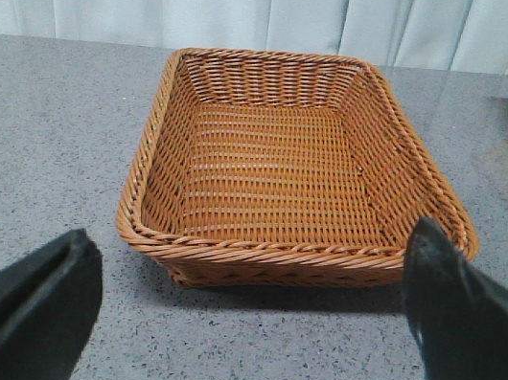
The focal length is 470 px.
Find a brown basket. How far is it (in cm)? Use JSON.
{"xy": [284, 170], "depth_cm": 45.9}
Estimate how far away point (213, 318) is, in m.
0.322
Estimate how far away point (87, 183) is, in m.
0.430
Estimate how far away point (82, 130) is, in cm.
50.3
